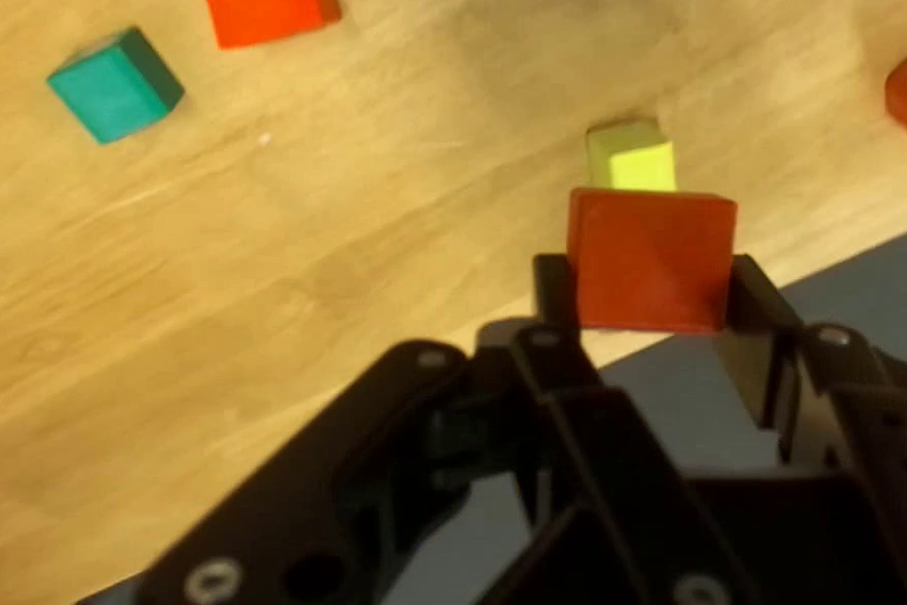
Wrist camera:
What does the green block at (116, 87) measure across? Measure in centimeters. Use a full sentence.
The green block at (116, 87) has a width of 4.0 cm.
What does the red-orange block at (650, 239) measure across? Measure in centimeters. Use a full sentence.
The red-orange block at (650, 239) has a width of 3.4 cm.
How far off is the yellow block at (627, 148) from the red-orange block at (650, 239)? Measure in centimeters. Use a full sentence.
Measured in 3D, the distance from the red-orange block at (650, 239) to the yellow block at (627, 148) is 18.2 cm.
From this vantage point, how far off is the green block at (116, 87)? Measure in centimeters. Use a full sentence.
The green block at (116, 87) appears at a camera distance of 29.3 cm.
